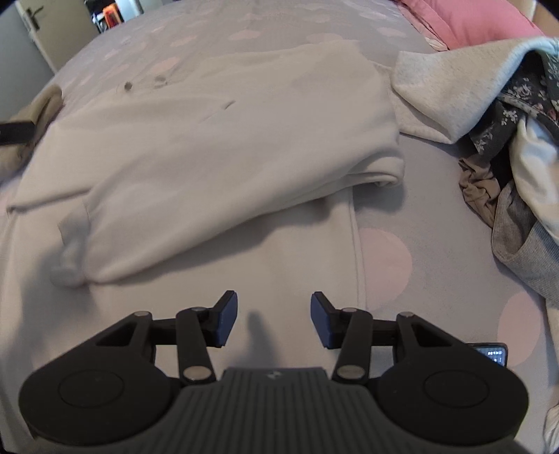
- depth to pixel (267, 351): 18 centimeters
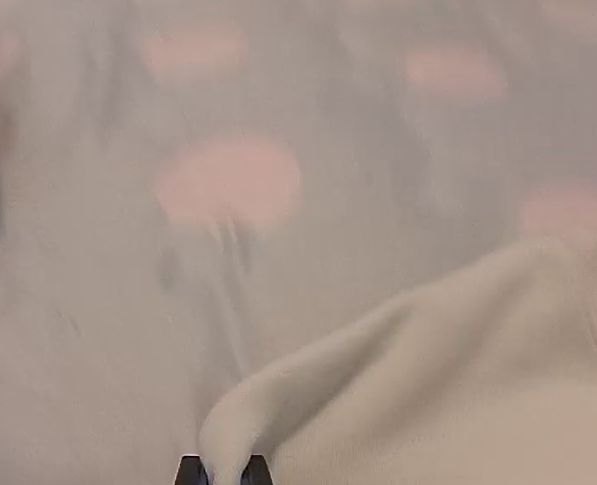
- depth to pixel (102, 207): 32 centimeters
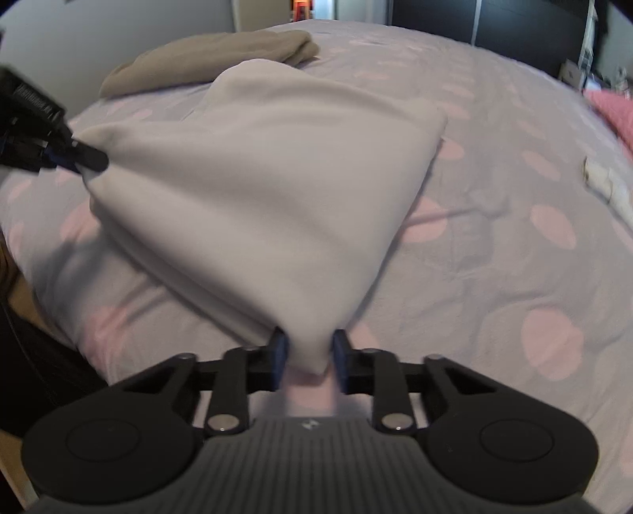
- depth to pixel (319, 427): 6 centimeters
